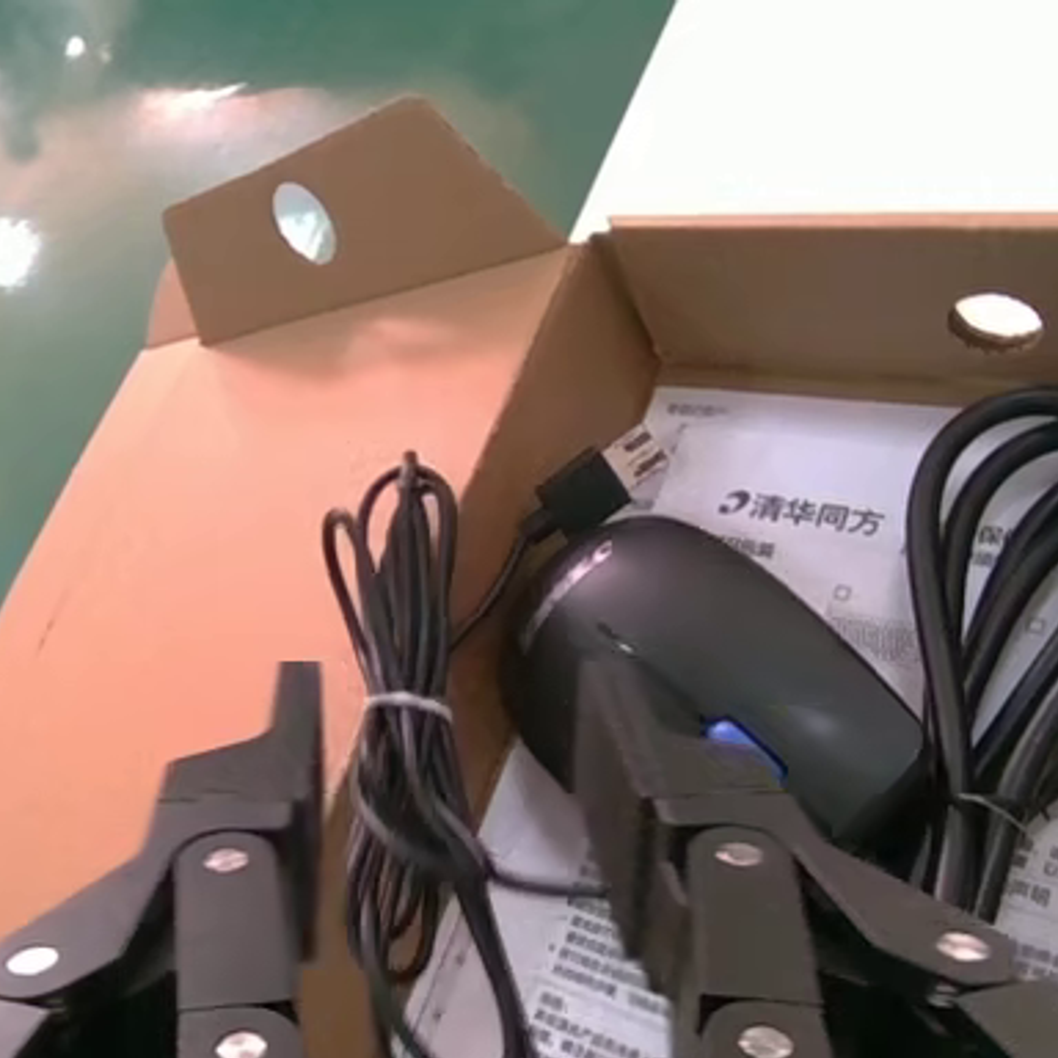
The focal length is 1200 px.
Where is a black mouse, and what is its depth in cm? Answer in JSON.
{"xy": [648, 593], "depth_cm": 25.4}
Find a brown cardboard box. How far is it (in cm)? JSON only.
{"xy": [478, 343], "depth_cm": 31.6}
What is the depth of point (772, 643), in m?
0.24
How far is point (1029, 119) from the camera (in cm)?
32.8
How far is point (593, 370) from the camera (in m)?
0.32
